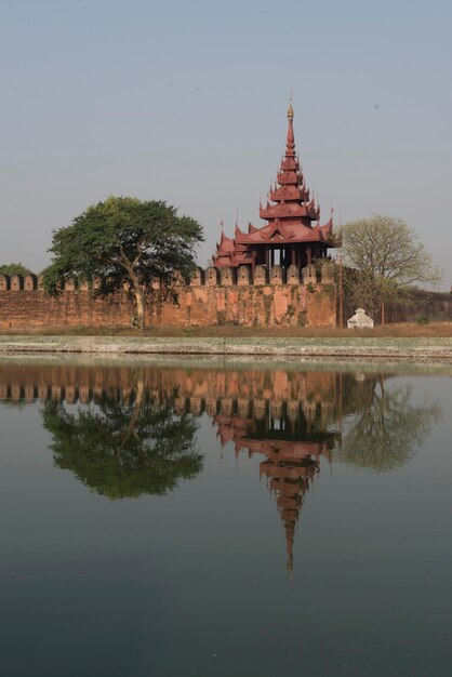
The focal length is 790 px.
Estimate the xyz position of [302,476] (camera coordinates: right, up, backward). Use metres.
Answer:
(0.92, -1.67, -9.58)

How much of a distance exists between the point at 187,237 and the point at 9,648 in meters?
39.4

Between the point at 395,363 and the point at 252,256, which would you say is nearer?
the point at 395,363

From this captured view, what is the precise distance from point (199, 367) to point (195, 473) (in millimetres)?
18053

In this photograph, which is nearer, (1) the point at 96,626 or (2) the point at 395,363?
(1) the point at 96,626

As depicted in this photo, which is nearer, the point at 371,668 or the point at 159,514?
the point at 371,668

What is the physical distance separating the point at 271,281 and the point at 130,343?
37.7ft

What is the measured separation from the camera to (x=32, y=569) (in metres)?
6.27

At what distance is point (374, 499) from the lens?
849cm

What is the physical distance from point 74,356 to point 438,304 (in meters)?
34.2

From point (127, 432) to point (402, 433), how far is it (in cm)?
450

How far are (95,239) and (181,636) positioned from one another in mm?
38292

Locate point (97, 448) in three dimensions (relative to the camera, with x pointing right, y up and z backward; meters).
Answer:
(-1.86, -1.60, -11.52)

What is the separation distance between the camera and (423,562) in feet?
20.9

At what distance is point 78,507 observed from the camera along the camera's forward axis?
8180 millimetres

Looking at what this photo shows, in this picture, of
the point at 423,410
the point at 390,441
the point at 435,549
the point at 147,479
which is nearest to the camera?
the point at 435,549

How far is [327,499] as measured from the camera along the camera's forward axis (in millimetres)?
8469

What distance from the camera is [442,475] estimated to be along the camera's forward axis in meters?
9.73

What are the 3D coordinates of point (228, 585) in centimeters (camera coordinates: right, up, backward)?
(2, -183, -588)

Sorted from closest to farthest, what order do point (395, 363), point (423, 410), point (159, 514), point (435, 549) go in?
point (435, 549), point (159, 514), point (423, 410), point (395, 363)

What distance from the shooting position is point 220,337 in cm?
3700

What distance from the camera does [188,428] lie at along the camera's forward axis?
13422mm

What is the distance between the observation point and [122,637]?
5.02 meters
